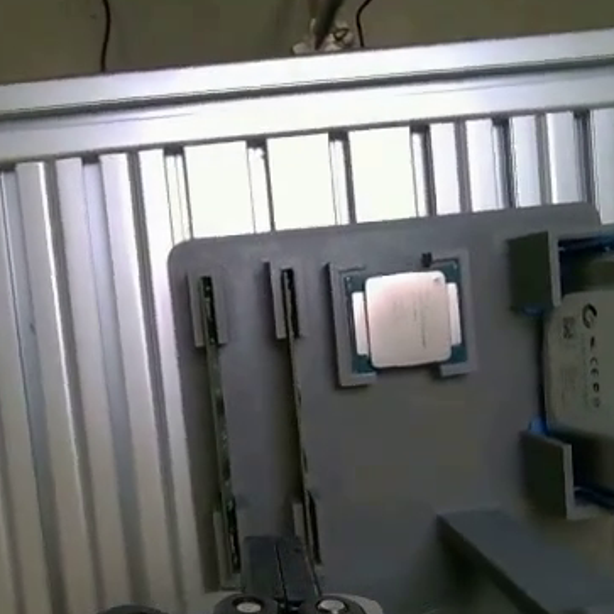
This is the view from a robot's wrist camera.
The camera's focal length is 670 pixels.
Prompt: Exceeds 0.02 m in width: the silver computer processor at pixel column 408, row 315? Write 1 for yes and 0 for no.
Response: 1

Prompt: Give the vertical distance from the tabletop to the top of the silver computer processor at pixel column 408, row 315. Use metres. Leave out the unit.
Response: 0.024

